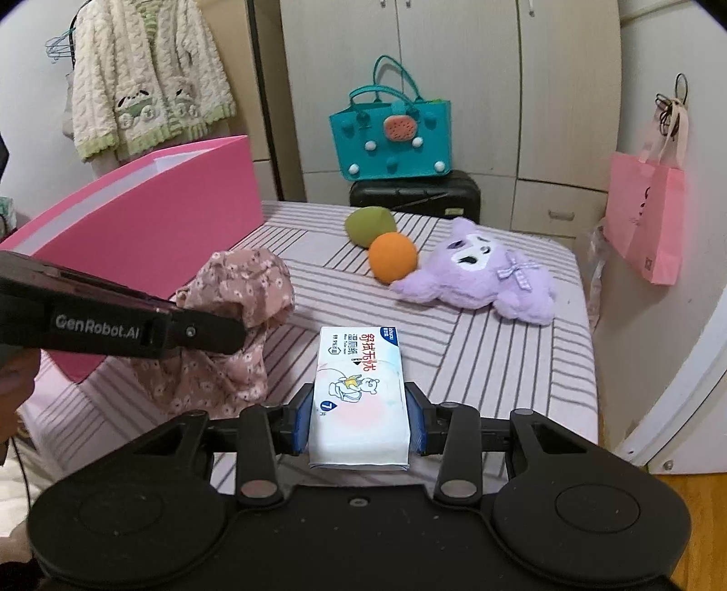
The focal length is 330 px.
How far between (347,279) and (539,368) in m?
0.164

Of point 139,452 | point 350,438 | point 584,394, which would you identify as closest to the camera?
point 139,452

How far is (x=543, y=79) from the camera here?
0.687 meters

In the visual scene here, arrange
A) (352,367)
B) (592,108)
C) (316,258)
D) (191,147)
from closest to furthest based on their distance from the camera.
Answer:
(352,367), (316,258), (191,147), (592,108)

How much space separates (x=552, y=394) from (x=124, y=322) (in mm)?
215

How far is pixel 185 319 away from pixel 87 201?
1.194ft

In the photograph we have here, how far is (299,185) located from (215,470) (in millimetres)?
1163

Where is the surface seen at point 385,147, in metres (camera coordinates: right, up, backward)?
(0.073, 0.432, -0.791)

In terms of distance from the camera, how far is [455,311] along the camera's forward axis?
9.37 inches

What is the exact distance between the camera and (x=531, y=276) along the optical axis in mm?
214

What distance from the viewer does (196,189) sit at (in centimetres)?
27.9

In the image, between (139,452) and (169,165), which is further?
(169,165)

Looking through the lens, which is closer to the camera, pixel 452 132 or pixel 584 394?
pixel 584 394

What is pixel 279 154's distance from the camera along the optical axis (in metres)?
1.158

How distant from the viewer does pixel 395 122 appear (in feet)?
2.364

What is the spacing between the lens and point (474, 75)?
743 millimetres

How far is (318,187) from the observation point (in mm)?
1077

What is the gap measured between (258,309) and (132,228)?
156 millimetres

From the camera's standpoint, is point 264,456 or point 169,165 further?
point 169,165

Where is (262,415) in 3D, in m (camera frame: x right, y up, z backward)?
(-0.027, -0.029, -0.093)

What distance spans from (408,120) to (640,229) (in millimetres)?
619

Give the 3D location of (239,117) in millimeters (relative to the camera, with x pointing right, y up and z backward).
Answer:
(-444, 750, -1063)

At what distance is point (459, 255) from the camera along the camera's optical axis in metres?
0.230
